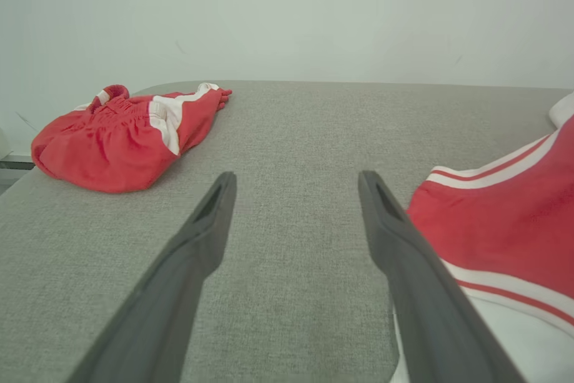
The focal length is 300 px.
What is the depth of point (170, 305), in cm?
6.5
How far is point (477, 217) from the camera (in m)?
0.207
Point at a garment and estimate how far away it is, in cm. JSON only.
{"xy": [108, 147], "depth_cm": 26.7}
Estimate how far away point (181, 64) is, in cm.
64.6
